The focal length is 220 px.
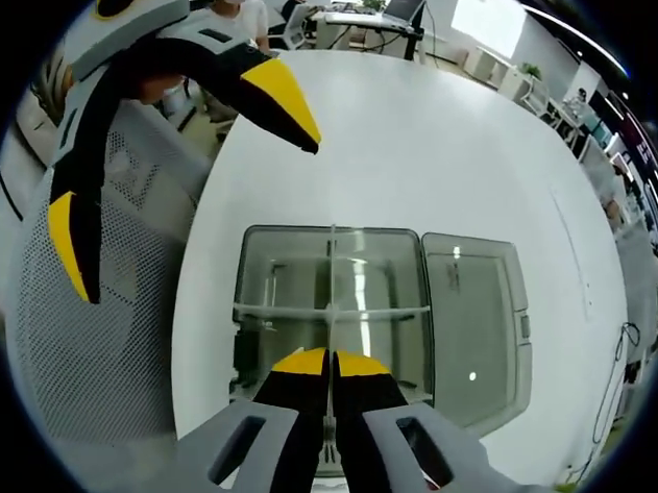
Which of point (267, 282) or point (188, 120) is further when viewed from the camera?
point (188, 120)

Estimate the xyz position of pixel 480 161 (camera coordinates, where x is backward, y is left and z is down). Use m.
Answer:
(-0.254, -0.224, -0.129)

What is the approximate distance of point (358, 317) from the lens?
0.16m

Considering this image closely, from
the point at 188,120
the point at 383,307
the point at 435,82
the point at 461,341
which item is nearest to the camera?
the point at 461,341

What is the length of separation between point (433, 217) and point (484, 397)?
6.88 inches

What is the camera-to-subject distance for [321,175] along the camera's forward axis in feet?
0.72

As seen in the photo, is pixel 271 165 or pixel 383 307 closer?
pixel 383 307

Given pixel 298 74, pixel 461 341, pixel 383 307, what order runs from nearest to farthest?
pixel 461 341
pixel 383 307
pixel 298 74

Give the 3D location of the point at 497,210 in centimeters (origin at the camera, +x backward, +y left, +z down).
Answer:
(-21.6, -21.2, -4.8)

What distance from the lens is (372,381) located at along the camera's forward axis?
7.2 cm

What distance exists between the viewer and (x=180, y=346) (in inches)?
5.59

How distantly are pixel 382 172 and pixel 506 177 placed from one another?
0.713ft

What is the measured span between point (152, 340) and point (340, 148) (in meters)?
0.29

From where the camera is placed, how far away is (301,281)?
0.562 ft

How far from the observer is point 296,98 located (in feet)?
0.25

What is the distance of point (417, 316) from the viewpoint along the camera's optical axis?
5.26 inches

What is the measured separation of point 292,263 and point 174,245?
136mm

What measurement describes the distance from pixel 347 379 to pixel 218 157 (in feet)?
0.88

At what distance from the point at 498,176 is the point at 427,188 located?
152mm

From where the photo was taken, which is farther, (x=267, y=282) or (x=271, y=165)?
(x=271, y=165)

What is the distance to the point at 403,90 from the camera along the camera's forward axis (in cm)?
33.2

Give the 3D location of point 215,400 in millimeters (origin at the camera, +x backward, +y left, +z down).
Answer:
(-126, 91, 122)

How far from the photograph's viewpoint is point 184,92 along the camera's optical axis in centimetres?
128.6
